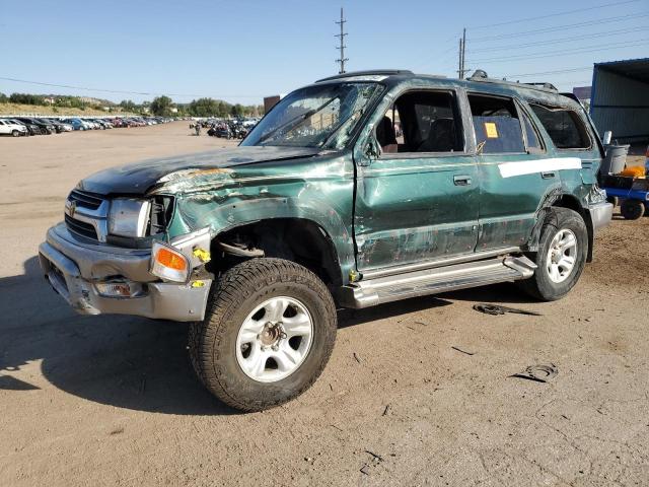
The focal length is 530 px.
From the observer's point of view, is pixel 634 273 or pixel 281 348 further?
pixel 634 273

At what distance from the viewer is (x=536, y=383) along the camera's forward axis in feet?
11.8

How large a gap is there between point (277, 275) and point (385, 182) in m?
1.15

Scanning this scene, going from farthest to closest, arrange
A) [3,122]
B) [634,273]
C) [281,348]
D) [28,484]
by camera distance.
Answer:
1. [3,122]
2. [634,273]
3. [281,348]
4. [28,484]

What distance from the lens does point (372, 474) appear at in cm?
266

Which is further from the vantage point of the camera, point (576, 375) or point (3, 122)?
point (3, 122)

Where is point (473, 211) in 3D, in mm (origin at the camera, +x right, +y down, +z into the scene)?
(1233, -265, 4371)

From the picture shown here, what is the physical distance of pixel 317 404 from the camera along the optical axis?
11.0ft

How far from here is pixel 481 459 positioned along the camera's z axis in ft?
9.07

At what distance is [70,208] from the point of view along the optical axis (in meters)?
3.59

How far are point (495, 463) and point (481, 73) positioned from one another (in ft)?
12.5

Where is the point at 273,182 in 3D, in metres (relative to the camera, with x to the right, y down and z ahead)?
(-0.32, -0.39, 3.31)

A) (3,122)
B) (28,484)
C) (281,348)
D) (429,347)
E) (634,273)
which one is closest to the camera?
(28,484)

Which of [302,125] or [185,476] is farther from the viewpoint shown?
[302,125]

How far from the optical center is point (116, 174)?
348 cm

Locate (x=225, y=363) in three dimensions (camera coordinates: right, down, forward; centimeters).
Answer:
(-58, 70, 307)

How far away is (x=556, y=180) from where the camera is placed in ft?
16.6

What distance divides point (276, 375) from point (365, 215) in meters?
1.27

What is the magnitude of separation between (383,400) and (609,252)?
538 cm

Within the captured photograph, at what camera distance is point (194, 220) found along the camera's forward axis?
3.03 meters

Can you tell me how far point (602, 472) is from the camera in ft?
8.69

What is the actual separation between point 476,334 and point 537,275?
106cm

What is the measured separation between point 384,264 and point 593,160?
3020 mm
